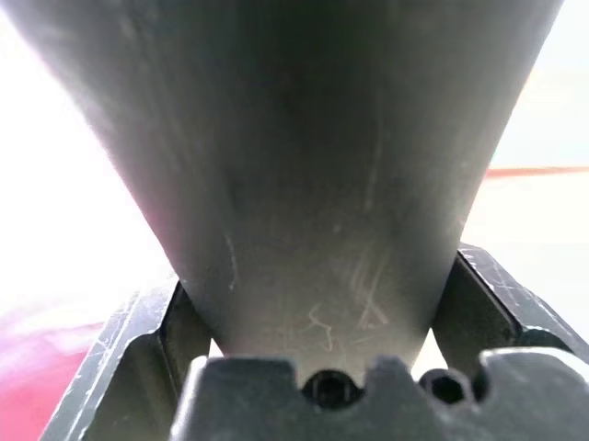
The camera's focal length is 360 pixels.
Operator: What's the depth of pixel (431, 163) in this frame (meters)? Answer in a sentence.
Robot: The distance between the lens and pixel (431, 163) is 0.047 meters.
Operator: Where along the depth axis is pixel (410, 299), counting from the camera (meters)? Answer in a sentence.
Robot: Pixel (410, 299) is at a depth of 0.063 meters.
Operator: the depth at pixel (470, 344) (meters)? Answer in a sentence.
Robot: The scene depth at pixel (470, 344) is 0.070 meters.
